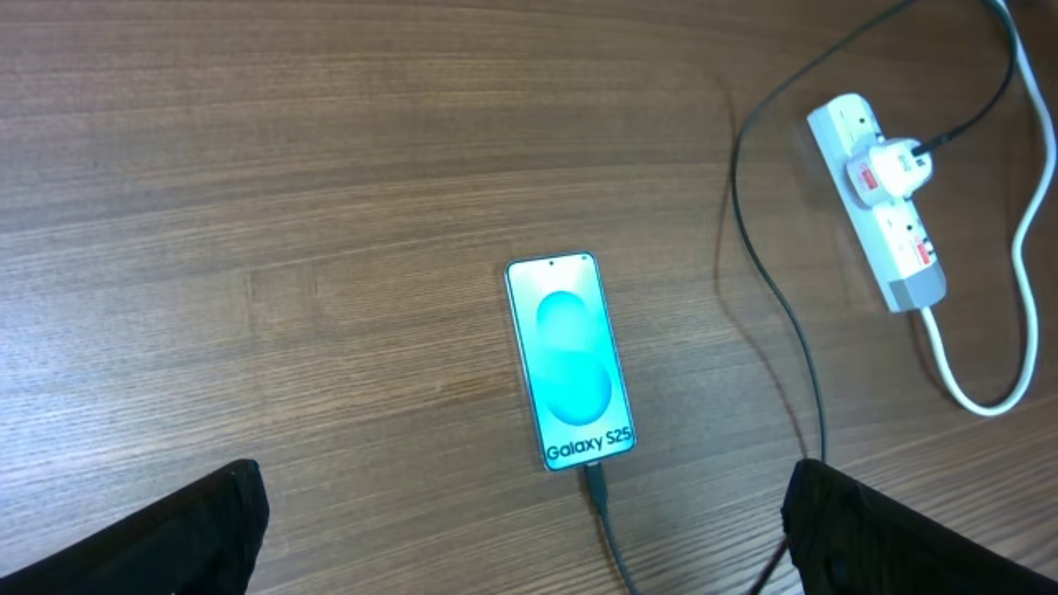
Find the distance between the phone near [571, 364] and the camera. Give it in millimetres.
377 mm
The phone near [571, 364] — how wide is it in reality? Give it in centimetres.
7.0 cm
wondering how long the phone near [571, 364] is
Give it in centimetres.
14.4 cm
